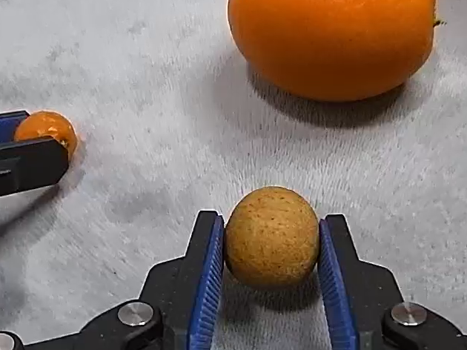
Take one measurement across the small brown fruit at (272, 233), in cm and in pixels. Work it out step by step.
True size ≈ 2.7 cm
Edges: (272, 187), (272, 288)
Size in pixels = 288 - 187 = 101 px
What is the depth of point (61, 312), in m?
0.133
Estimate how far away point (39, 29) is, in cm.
24.2
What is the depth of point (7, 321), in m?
0.131
